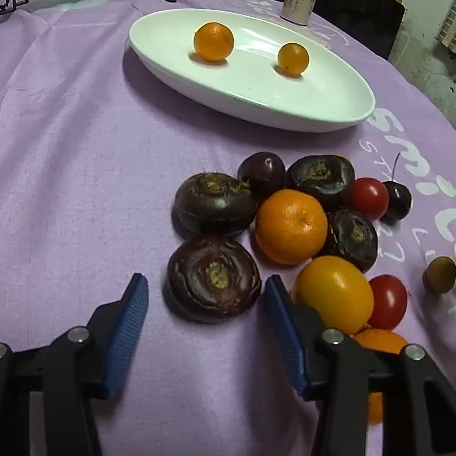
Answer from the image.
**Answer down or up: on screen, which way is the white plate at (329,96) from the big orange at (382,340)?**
up

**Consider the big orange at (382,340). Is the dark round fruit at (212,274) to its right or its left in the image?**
left

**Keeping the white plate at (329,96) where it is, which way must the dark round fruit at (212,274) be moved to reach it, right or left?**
right

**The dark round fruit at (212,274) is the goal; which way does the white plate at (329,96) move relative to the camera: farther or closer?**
closer

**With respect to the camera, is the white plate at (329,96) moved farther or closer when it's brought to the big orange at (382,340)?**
closer

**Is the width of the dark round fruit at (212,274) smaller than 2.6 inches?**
Yes.

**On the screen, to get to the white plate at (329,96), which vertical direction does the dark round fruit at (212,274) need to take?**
up

